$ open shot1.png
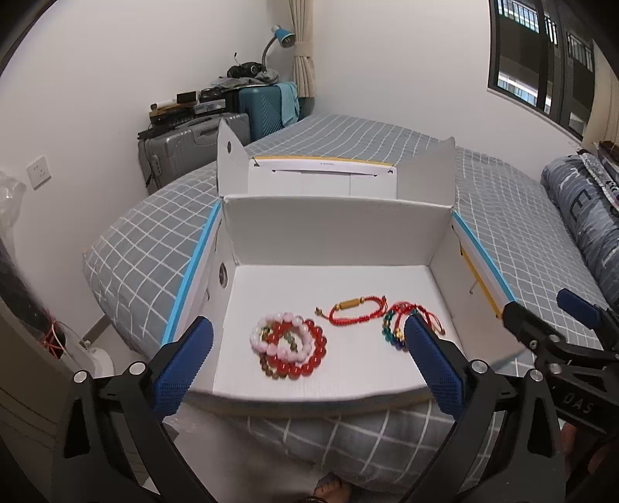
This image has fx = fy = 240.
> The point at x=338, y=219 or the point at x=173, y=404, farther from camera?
The point at x=338, y=219
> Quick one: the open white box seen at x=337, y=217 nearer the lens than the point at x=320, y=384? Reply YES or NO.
NO
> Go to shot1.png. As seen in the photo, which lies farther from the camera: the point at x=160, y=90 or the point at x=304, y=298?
The point at x=160, y=90
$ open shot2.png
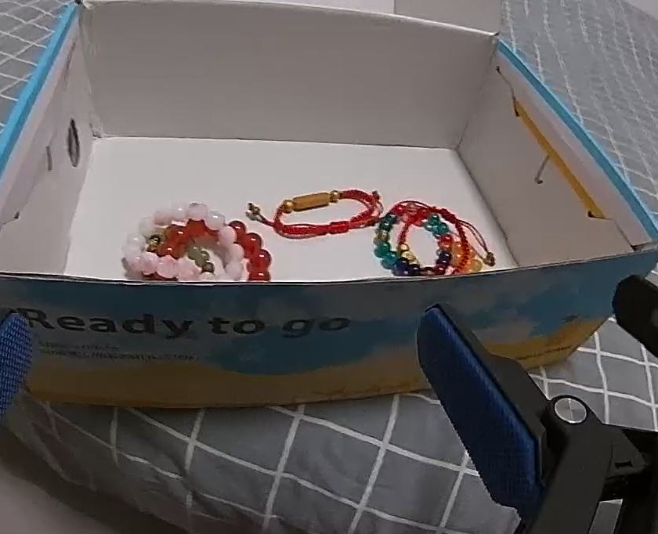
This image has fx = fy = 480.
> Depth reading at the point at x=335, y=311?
Approx. 17.4 centimeters
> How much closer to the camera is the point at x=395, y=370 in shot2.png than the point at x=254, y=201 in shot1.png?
5.4 centimeters
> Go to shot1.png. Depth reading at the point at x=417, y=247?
Approx. 35.1 centimeters
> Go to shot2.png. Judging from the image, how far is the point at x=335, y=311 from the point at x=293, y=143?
Approx. 24.7 centimeters
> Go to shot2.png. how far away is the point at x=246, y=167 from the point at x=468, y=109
Approx. 20.5 centimeters
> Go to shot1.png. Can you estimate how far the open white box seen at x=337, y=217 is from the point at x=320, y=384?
Approx. 20.8 centimeters
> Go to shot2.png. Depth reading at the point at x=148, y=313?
Approx. 15.5 centimeters
